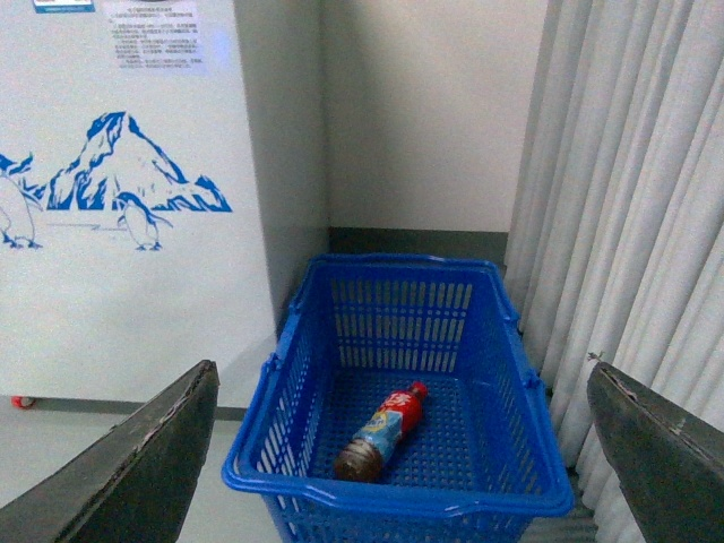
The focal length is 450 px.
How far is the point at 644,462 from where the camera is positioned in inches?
3.24

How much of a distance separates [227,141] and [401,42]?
477 millimetres

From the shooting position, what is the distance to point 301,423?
26.05 inches

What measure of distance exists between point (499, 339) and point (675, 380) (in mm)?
217

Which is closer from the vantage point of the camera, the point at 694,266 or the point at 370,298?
the point at 694,266

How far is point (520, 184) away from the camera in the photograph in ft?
2.909

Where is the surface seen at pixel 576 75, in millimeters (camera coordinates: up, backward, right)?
(299, -661, 317)

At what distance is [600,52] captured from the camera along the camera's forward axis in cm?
56.5

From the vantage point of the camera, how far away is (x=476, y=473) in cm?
68.1

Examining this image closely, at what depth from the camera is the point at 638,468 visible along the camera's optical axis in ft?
0.276

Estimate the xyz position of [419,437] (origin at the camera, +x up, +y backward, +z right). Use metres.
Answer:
(-0.267, -0.747, 0.094)

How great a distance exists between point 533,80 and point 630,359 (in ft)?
1.809

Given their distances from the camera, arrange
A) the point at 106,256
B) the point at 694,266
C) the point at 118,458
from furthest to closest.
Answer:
1. the point at 106,256
2. the point at 694,266
3. the point at 118,458

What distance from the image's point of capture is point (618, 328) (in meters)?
0.545

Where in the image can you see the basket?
(397, 499)

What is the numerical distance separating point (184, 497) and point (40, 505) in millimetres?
29

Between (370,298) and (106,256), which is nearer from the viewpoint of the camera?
(106,256)

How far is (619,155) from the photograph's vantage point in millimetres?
520
